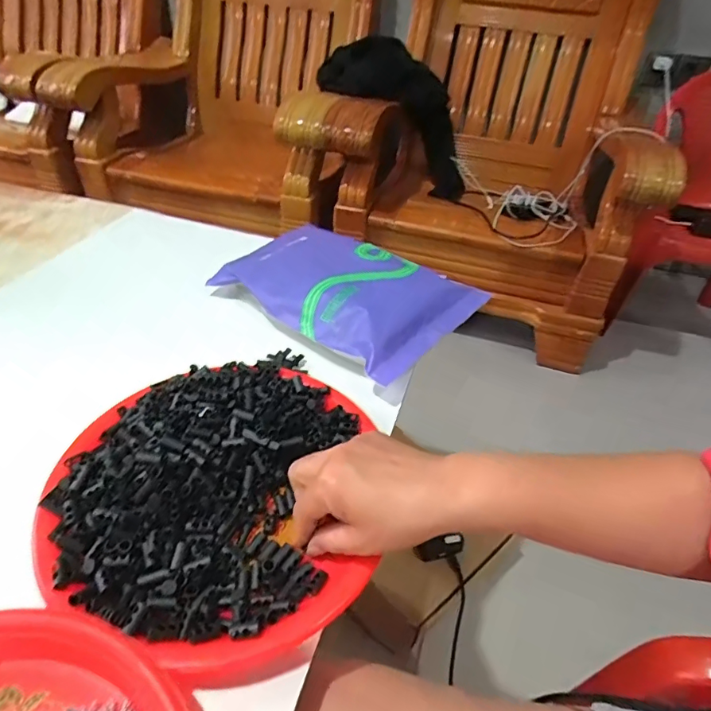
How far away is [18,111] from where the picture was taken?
1.682 metres

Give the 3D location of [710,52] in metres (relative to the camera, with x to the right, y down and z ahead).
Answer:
(1.019, -0.867, 1.392)

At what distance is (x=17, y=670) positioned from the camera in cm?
28.7

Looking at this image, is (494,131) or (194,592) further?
(494,131)

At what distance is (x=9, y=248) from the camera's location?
2.348ft

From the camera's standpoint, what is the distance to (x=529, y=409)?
4.994ft

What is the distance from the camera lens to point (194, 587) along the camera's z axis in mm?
313

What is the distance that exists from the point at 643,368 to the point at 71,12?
2276 millimetres

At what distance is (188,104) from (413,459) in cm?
182.8

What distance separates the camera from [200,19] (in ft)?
5.242

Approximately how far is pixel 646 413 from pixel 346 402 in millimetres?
1382

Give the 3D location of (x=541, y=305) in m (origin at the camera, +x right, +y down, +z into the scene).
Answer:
(0.489, -0.129, 1.261)

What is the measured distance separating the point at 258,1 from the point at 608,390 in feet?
5.501

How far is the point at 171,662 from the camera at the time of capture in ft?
0.904

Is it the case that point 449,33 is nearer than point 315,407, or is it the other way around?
point 315,407

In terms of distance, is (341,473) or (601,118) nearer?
(341,473)

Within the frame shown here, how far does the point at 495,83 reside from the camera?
1.465 meters

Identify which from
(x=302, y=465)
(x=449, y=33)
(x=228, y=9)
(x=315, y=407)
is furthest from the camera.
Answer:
(x=228, y=9)

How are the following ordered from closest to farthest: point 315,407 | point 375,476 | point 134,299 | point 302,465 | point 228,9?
point 375,476 → point 302,465 → point 315,407 → point 134,299 → point 228,9

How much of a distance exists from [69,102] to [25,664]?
4.716 feet

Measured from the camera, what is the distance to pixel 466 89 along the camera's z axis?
1.613 meters

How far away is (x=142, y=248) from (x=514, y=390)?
115.2 centimetres

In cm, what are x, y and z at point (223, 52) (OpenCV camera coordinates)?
(-45.2, -103.2, 165.1)
